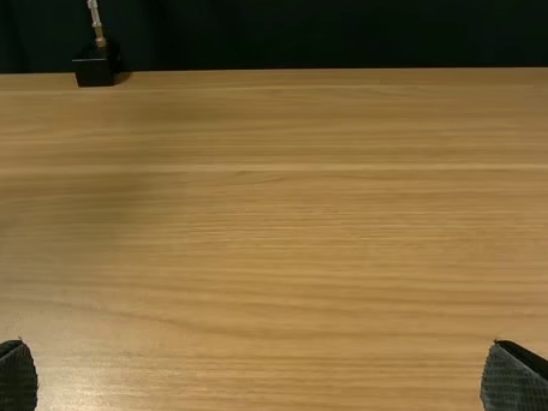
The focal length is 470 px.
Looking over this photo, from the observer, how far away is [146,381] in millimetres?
250

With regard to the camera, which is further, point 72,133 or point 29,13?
point 29,13

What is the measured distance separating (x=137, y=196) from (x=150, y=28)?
39.7cm

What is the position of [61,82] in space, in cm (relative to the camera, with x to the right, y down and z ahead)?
(-27.0, -15.7, 58.0)

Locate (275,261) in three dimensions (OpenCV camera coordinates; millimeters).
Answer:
(1, 38, 323)

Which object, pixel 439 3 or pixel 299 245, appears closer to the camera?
pixel 299 245

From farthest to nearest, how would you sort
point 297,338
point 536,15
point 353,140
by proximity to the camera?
point 536,15
point 353,140
point 297,338

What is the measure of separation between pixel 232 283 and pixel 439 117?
305 millimetres

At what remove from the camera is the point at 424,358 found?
26.2 centimetres

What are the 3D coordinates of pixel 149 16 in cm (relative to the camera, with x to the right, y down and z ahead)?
(-18.2, -27.8, 67.0)

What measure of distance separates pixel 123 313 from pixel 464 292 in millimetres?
215

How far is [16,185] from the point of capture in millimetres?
398

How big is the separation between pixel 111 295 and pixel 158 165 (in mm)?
155

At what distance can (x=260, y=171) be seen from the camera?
41.1cm

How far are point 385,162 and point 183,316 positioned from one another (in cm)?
23.1

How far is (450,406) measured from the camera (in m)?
0.240

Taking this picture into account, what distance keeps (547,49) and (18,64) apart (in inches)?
31.34

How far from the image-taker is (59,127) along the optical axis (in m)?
0.481

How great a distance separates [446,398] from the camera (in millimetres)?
243

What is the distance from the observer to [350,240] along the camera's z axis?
33.9 cm

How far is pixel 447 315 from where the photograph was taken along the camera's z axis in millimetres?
285

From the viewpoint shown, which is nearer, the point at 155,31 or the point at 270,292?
the point at 270,292

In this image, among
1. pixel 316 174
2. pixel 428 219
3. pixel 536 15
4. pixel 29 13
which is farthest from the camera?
pixel 29 13
